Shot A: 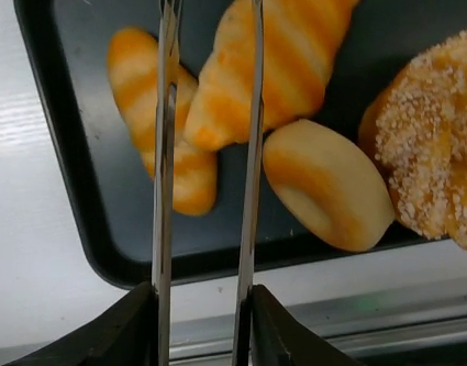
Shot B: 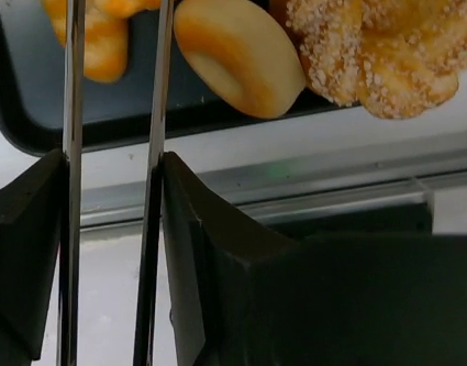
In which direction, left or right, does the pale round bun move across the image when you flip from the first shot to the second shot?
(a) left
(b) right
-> (a)
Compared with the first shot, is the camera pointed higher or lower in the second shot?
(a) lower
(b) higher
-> (a)
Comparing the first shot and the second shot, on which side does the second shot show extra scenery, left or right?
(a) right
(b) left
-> (a)
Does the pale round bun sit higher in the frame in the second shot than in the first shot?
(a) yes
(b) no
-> (a)
